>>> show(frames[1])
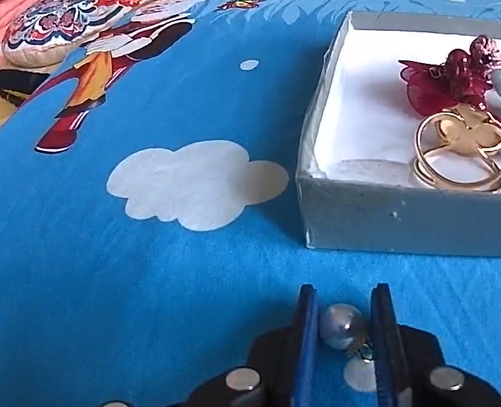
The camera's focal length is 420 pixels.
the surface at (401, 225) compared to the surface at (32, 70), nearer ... The surface at (401, 225)
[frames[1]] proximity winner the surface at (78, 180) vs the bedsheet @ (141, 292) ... The bedsheet @ (141, 292)
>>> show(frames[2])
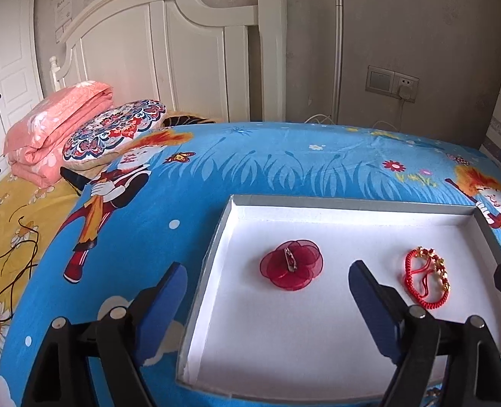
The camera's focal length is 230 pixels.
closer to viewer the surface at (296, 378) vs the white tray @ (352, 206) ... The surface at (296, 378)
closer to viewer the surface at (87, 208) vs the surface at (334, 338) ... The surface at (334, 338)
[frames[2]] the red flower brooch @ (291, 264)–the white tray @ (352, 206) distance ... 8.9 centimetres
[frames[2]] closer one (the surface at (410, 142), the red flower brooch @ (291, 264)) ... The red flower brooch @ (291, 264)
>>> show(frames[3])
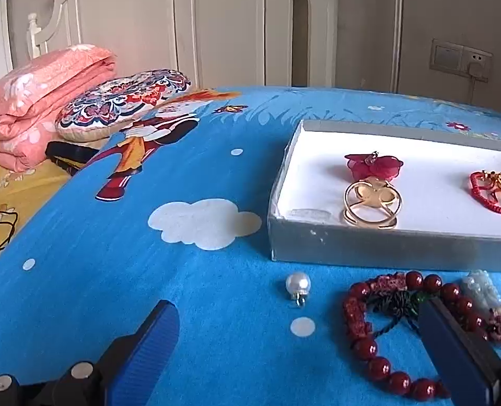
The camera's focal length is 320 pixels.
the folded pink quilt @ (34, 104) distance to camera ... 80.7 centimetres
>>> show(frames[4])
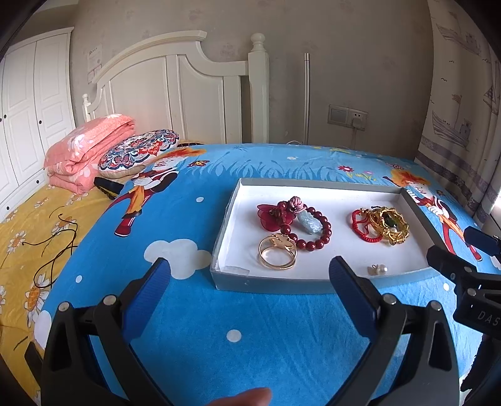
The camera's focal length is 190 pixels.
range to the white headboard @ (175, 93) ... 81.1 centimetres
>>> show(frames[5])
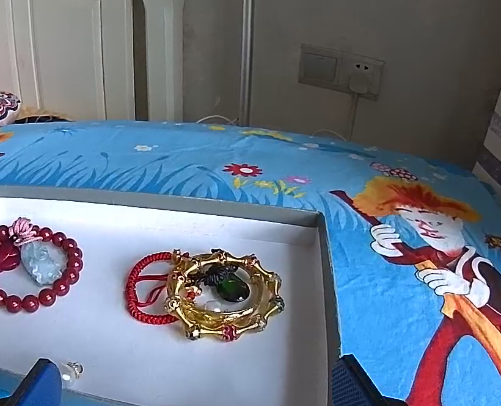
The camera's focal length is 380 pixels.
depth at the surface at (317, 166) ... 43.7 centimetres
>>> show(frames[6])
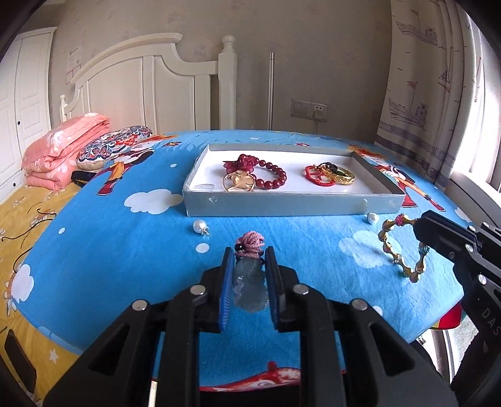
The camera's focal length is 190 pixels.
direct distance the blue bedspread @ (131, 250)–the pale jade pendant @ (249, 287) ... 12.6 centimetres
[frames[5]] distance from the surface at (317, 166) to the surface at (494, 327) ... 26.5 centimetres
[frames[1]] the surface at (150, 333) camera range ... 13.6 centimetres
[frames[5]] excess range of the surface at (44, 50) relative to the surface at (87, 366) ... 67.9 centimetres
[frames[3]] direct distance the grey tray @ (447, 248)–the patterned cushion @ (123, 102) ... 69.0 centimetres
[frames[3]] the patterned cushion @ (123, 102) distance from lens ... 66.1 centimetres
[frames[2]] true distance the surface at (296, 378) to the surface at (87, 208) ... 32.0 centimetres
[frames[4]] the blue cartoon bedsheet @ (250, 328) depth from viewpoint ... 14.4 centimetres
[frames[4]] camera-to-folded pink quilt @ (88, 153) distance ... 68.6 centimetres
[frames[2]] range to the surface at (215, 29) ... 61.4 centimetres
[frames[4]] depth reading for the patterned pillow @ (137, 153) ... 58.7 centimetres
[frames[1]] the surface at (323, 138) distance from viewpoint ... 16.3 centimetres
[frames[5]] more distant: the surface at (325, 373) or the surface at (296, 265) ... The surface at (296, 265)
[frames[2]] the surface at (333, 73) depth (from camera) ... 63.0 centimetres
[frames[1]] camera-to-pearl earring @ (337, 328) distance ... 11.8 centimetres
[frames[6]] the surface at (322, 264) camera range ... 15.8 centimetres
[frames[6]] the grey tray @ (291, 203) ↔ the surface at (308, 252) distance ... 5.7 centimetres
